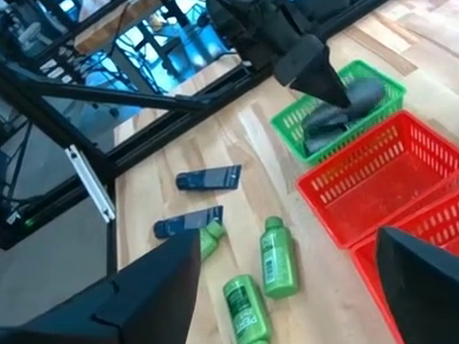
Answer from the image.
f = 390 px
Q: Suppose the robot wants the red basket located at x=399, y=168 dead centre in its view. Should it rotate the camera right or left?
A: Right.
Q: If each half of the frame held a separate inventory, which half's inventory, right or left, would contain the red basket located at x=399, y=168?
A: Right.
